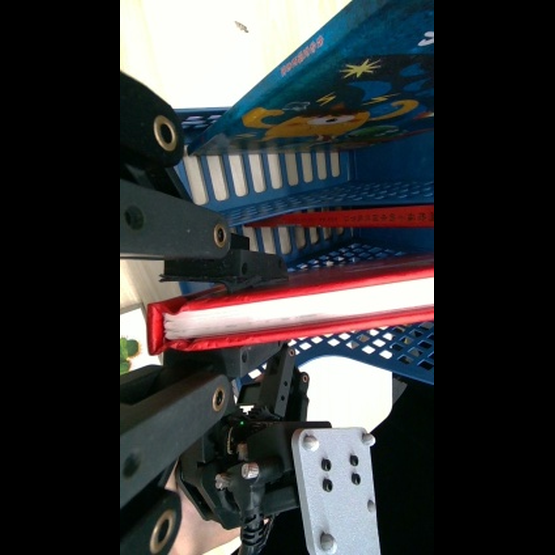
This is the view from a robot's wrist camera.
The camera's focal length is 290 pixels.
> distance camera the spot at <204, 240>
2.7 inches
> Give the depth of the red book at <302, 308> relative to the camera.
3.1 inches
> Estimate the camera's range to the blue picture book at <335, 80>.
5.3 inches
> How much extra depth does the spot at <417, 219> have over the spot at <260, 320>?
2.8 inches
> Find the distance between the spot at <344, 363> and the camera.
19.4 inches
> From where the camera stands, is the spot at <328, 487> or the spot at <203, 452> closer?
The spot at <328, 487>
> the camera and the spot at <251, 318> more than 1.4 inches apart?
Yep
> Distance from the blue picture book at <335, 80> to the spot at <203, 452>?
7.6 inches
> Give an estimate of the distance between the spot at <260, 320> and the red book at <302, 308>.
0.5 inches
